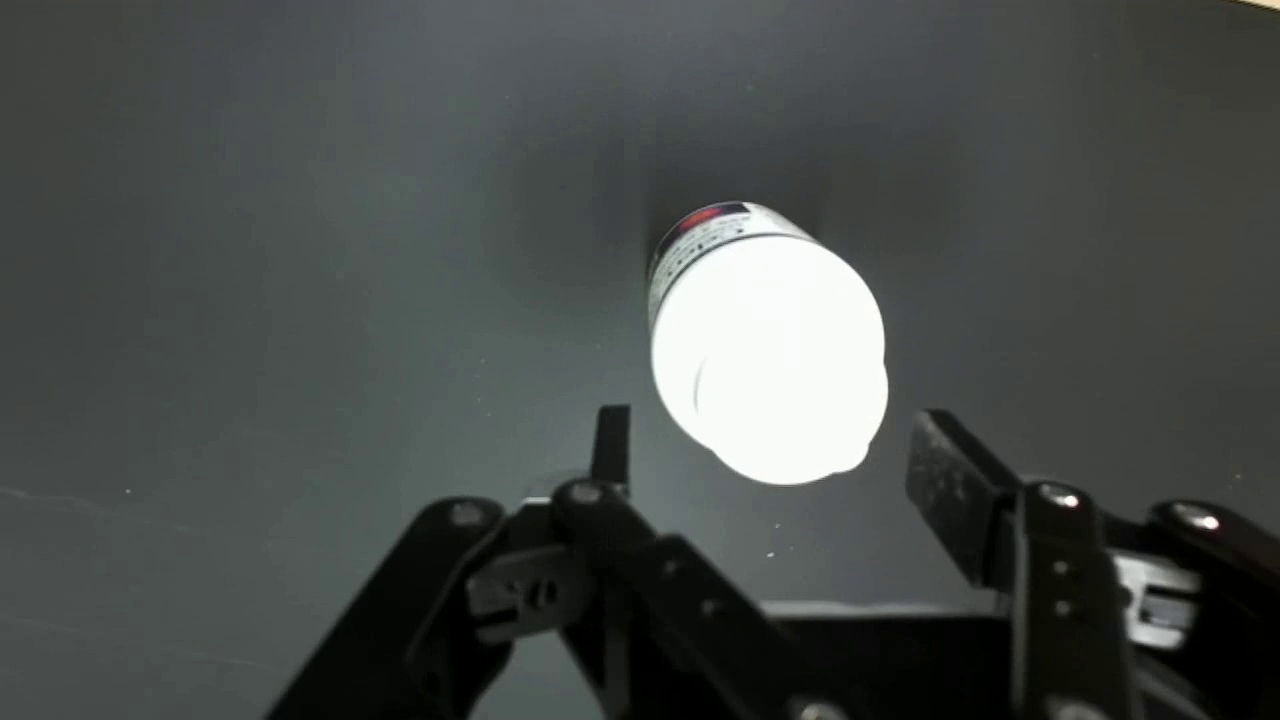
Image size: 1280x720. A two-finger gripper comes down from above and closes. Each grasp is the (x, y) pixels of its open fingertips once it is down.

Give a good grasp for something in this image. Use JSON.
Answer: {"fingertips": [[624, 409], [898, 256]]}

